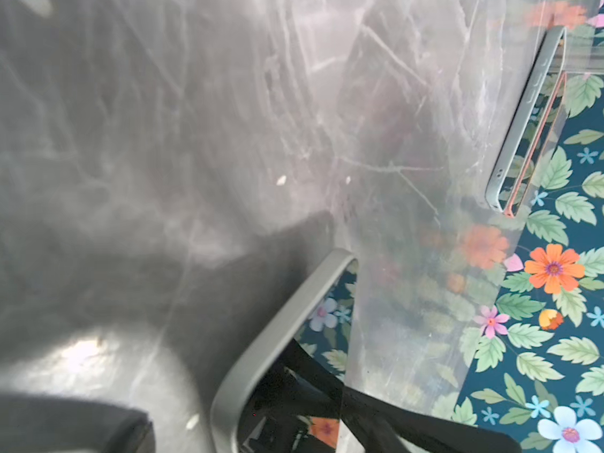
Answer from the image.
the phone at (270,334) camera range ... 9.6 centimeters
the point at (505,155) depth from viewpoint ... 34.1 centimeters
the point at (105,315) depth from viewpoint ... 7.0 centimeters
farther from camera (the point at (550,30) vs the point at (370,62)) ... The point at (550,30)
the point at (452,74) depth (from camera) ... 19.3 centimeters
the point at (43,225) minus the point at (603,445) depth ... -62.0 centimeters
